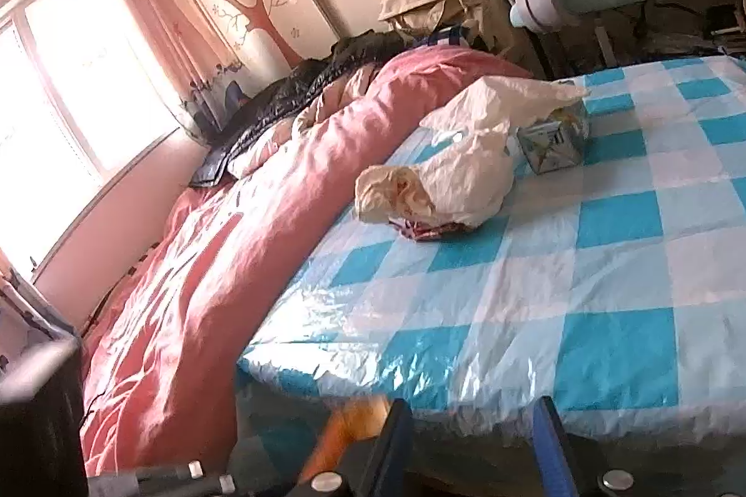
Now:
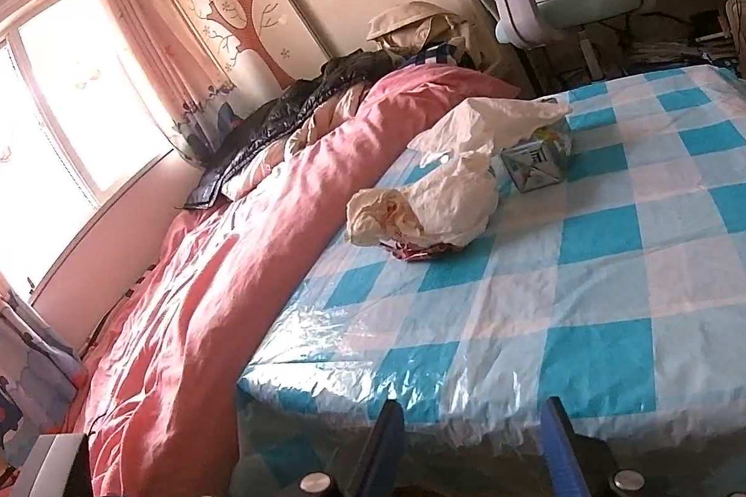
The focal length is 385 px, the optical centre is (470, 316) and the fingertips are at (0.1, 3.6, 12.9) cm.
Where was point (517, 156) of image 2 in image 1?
[533, 137]
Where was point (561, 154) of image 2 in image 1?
[579, 137]
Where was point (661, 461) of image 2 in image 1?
[675, 458]
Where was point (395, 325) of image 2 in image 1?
[402, 306]
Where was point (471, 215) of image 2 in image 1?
[485, 195]
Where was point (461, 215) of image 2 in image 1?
[475, 194]
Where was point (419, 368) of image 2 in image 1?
[428, 351]
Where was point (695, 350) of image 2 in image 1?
[719, 342]
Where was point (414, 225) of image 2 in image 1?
[425, 204]
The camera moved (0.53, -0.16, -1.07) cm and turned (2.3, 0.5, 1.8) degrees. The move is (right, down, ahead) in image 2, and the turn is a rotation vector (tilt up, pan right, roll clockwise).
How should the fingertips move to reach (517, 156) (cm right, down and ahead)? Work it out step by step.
Same point in image 1: (533, 137)
Lens distortion: too large to triangulate
Depth by eye ≈ 30.7 cm
Right of the camera ≈ 4.0 cm
Down from the camera ≈ -13.6 cm
From the fingertips = (right, down, depth) − fingertips = (4.0, -13.6, 30.7) − (0.1, 3.6, 12.9) = (3.9, -17.2, 17.8) cm
Would closing now pinch that exact spot? no
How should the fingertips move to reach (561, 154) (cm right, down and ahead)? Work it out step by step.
Same point in image 1: (579, 137)
Lens distortion: too large to triangulate
Depth by eye ≈ 30.6 cm
Right of the camera ≈ 7.9 cm
Down from the camera ≈ -14.0 cm
From the fingertips = (right, down, depth) − fingertips = (7.9, -14.0, 30.6) − (0.1, 3.6, 12.9) = (7.8, -17.6, 17.7) cm
Would closing now pinch that exact spot? no
